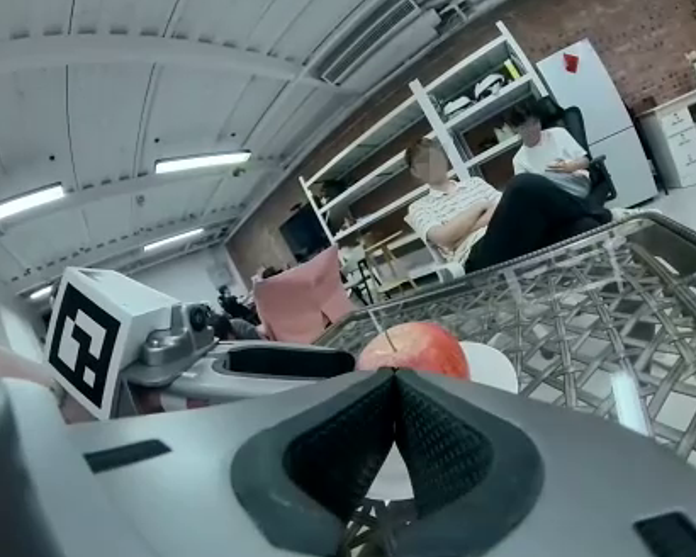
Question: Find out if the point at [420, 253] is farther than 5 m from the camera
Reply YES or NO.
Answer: NO

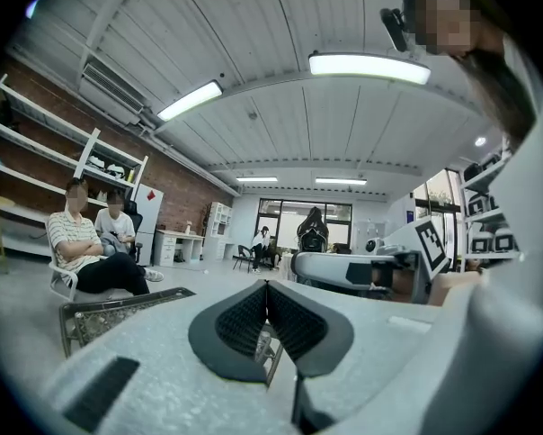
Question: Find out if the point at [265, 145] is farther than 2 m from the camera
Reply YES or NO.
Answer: YES

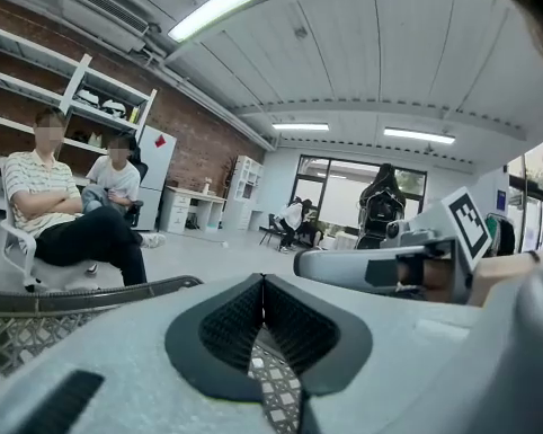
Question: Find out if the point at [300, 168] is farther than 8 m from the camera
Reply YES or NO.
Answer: NO

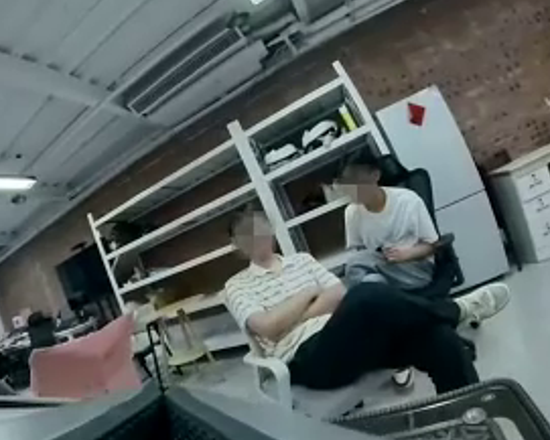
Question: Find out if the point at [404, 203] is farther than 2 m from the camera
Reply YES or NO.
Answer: NO

